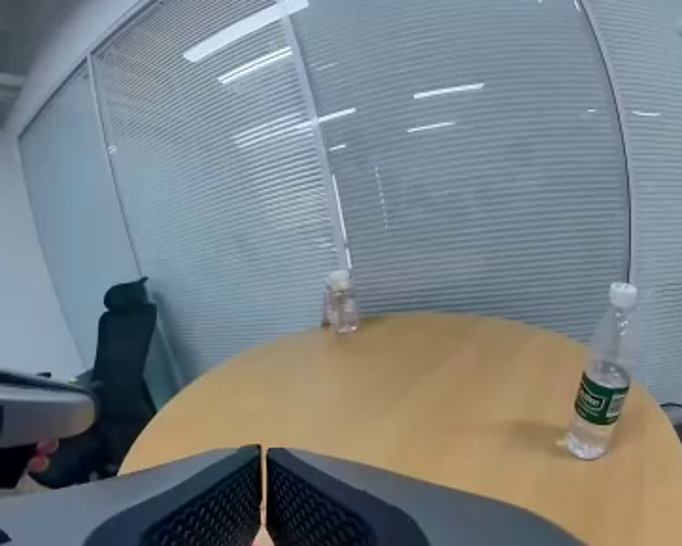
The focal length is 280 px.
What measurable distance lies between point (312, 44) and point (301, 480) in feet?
4.055

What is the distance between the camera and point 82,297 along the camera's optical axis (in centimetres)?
138.1

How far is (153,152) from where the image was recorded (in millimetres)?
1094

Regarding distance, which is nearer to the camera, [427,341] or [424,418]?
[424,418]

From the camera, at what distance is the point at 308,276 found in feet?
3.604

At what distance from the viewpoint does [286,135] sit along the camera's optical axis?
1.003 meters

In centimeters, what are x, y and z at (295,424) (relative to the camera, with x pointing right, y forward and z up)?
(-7.0, 45.7, -26.5)

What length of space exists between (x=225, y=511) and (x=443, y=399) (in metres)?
0.491

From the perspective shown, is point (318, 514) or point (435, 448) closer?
point (318, 514)

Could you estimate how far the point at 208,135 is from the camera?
104.2 centimetres

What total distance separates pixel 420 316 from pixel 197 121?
1.135 meters

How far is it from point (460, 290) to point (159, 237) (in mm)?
1303

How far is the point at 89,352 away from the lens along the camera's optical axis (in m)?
1.477

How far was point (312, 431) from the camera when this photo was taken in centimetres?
43.3

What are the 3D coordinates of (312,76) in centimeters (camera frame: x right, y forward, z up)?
(-6.9, 94.6, 71.0)

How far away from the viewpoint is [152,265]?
122.0cm

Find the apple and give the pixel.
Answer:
(265, 539)

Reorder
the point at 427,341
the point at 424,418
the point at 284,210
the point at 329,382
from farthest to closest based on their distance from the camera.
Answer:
the point at 284,210, the point at 427,341, the point at 329,382, the point at 424,418
